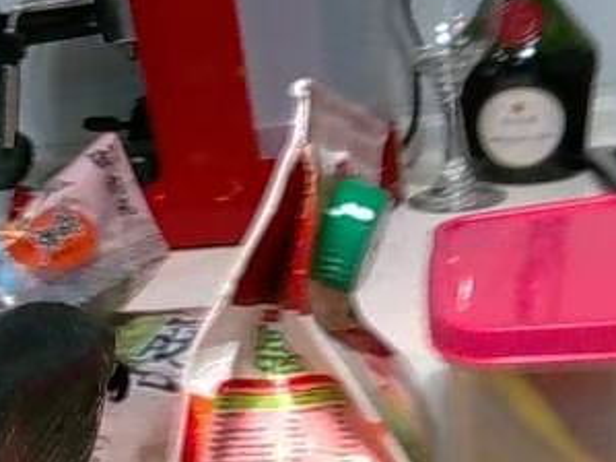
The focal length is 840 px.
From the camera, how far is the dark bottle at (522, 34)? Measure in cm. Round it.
56 centimetres

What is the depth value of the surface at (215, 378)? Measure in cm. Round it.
20 centimetres

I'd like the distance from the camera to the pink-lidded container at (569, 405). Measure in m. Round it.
0.16 metres

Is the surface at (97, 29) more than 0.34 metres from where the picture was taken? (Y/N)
Y

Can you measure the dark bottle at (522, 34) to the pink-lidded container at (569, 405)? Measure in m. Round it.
0.44 metres

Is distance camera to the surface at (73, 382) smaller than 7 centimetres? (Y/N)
N

